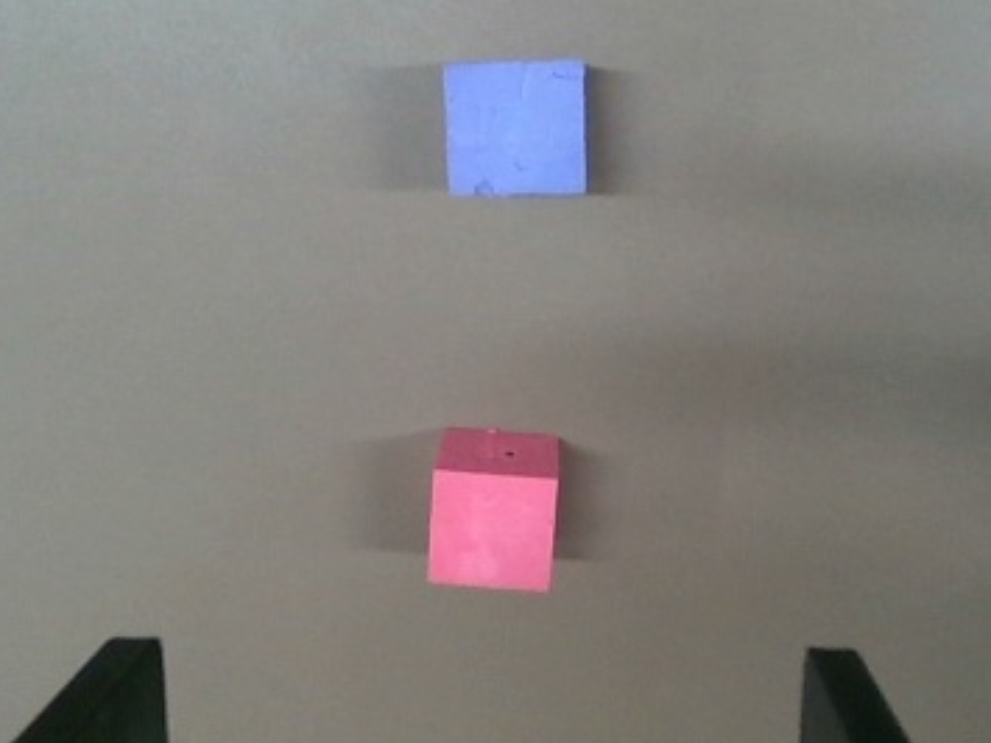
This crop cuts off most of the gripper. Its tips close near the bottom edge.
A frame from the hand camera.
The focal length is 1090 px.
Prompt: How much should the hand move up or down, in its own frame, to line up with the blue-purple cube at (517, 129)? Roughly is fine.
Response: Up by 11 cm.

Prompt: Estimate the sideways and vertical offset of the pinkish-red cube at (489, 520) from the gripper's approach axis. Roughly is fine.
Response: Left by 2 cm, then down by 7 cm.

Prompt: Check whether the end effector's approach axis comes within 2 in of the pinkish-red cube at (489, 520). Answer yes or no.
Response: No.

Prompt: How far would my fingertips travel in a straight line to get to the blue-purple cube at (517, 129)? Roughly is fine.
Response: 34 cm.

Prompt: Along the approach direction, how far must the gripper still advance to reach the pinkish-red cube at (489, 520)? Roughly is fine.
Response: 35 cm.

